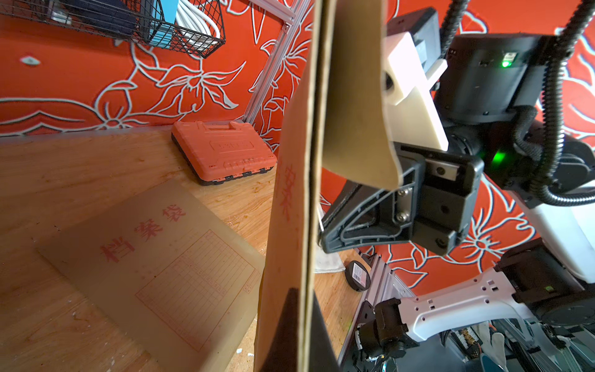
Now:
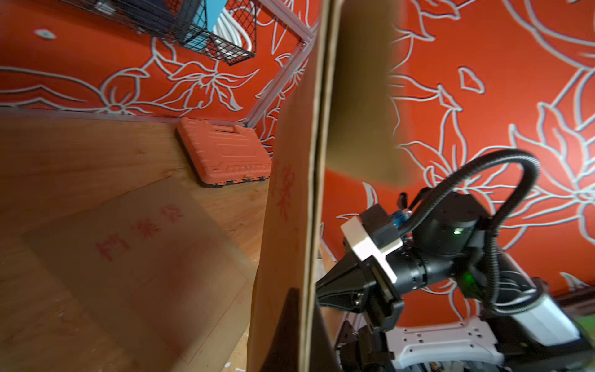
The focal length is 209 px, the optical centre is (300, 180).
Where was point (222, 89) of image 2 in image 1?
[212, 88]
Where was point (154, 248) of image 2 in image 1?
[158, 246]
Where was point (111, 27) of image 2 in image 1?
[88, 44]
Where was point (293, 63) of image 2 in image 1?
[279, 49]
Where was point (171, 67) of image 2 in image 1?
[157, 73]
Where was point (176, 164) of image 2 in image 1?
[175, 167]
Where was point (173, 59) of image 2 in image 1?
[156, 66]
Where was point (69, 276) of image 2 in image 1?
[79, 279]
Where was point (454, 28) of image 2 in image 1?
out of view
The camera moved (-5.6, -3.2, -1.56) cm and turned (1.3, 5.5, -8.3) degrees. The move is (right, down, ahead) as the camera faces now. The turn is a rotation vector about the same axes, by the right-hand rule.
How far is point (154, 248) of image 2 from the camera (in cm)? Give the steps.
Same point in image 1: (158, 246)
Lens distortion: small
Corrected for the turn = (158, 246) rotated by (-1.3, -5.5, 8.3) degrees = (116, 232)
Parallax in x = 116 − 154 = -38 px
Pixels from centre = 116 − 300 = -184 px
Depth = (focal length × move right − pixels from centre × move ahead) / parallax = (209 × (-5.6) − (-184) × (-1.56)) / (-38) = (-1170.4 − 287.04) / (-38) = -1457.44 / (-38) = 38.4 cm
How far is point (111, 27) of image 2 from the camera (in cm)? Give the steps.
Same point in image 1: (88, 44)
Lens distortion: small, but non-square pixels can throw off triangulation
Estimated depth ≈ 37.9 cm
